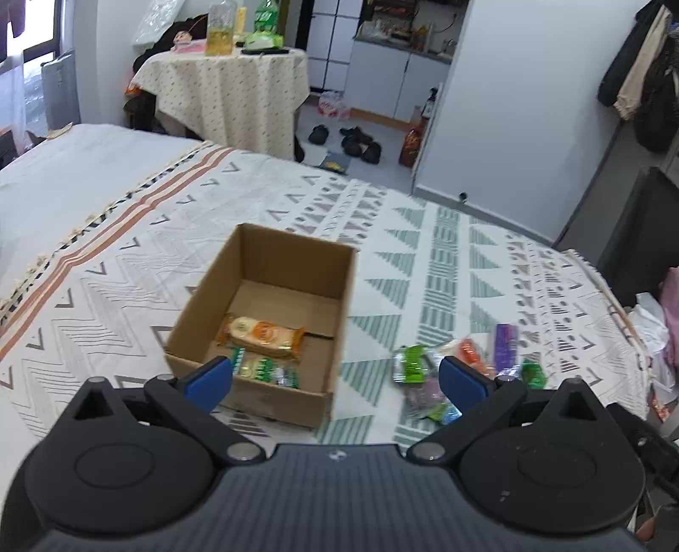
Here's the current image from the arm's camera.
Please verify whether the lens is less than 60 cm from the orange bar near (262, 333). yes
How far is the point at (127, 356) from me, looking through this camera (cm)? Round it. The camera sees the point at (127, 356) at a depth of 32 cm.
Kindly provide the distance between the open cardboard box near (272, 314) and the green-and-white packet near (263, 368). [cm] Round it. The straight-line distance between the open cardboard box near (272, 314) and the green-and-white packet near (263, 368) is 10 cm.
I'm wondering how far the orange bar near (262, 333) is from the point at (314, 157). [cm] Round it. The distance of the point at (314, 157) from the orange bar near (262, 333) is about 166 cm.
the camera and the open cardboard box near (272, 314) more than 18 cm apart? yes
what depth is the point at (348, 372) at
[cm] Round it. The depth of the point at (348, 372) is 37 cm.
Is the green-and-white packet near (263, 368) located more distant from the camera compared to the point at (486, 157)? no
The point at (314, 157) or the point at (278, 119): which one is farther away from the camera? Of the point at (314, 157) and the point at (278, 119), the one farther from the camera is the point at (314, 157).
